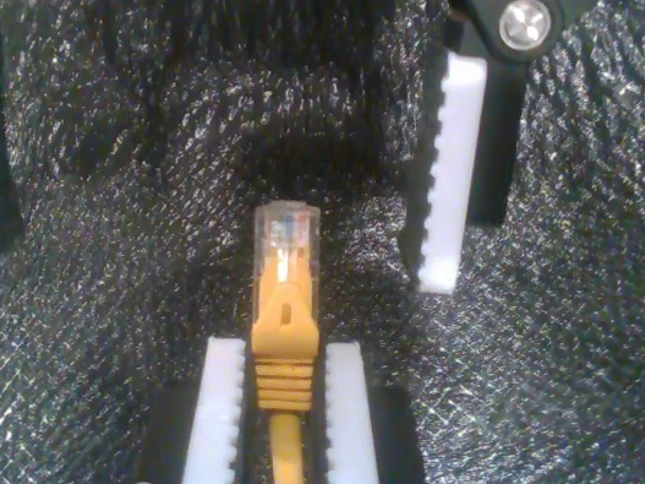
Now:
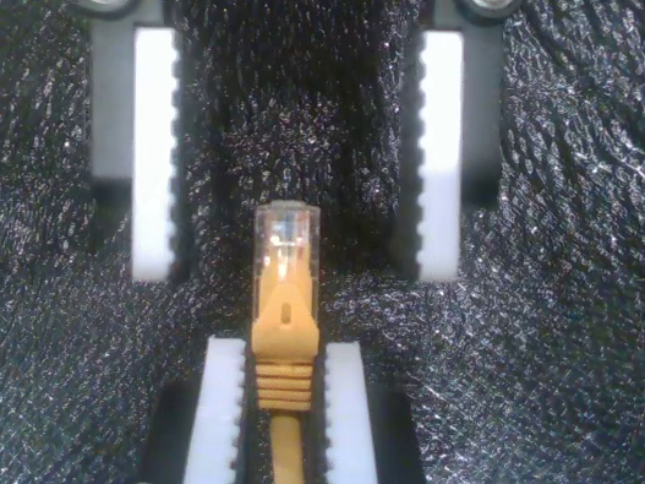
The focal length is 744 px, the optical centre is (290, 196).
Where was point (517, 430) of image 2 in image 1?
[525, 365]
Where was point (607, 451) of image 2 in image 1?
[620, 387]
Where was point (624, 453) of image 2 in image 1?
[638, 390]
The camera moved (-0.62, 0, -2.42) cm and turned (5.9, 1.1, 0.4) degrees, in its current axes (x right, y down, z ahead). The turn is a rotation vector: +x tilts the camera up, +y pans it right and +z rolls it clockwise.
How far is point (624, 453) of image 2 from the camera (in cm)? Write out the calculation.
Match in image 1: (638, 390)
Lens distortion: small
Without the rotation = (638, 390) rotated by (-5.9, -1.1, -0.4) degrees = (633, 470)
Shift in y = 470 - 453 = 17 px
Pixels from centre = 470 - 196 = 274 px
Depth = (focal length * move down - pixels from centre * move ahead) / shift = (744 * 0 - 274 * (-2.42)) / 17 = (0 - (-663.08)) / 17 = 663.08 / 17 = 39.0 cm
